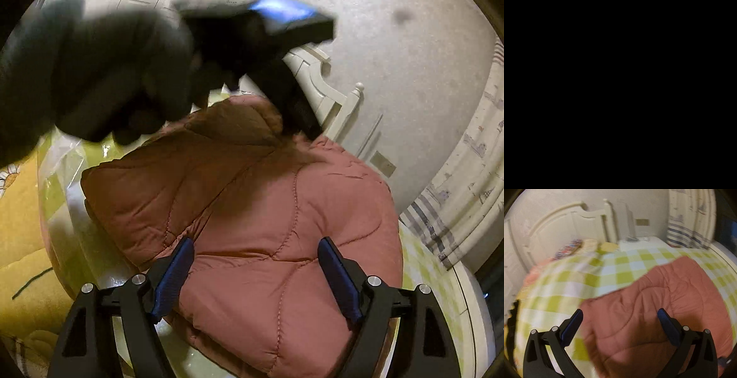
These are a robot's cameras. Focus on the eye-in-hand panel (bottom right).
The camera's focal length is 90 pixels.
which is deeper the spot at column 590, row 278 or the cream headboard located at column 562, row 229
The cream headboard located at column 562, row 229 is further away.
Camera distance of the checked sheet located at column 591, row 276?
The checked sheet located at column 591, row 276 sits about 0.313 m away.
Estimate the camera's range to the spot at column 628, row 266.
About 0.347 m.
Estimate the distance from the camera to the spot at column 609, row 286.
The spot at column 609, row 286 sits about 0.286 m away.
